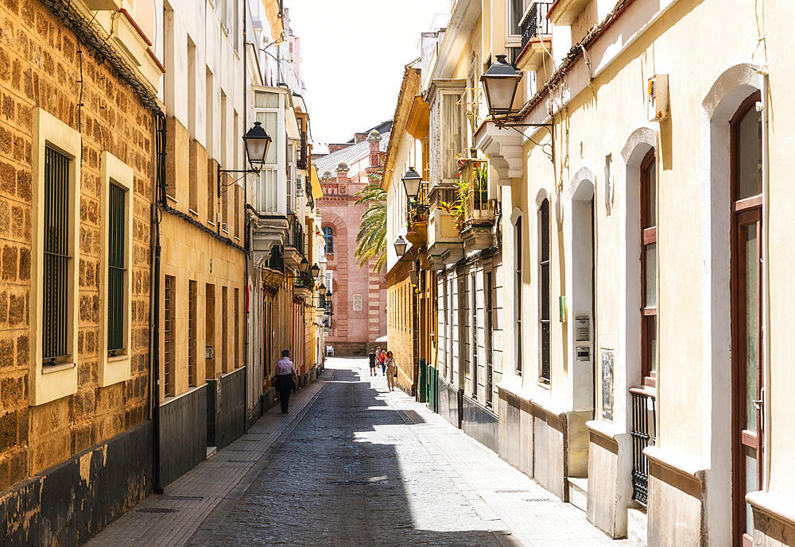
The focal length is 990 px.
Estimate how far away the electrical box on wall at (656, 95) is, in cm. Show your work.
Opposite edges: (658, 74), (658, 121)
Physical size ≈ 36.1 cm
Apparent size = 121 - 74 = 47 px
Depth = focal length * physical size / apparent size = 990 * 36.1 / 47 = 760.4 cm
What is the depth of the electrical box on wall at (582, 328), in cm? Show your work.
Opposite edges: (582, 316), (582, 341)
Physical size ≈ 27.2 cm
Apparent size = 341 - 316 = 25 px
Depth = focal length * physical size / apparent size = 990 * 27.2 / 25 = 1077.1 cm
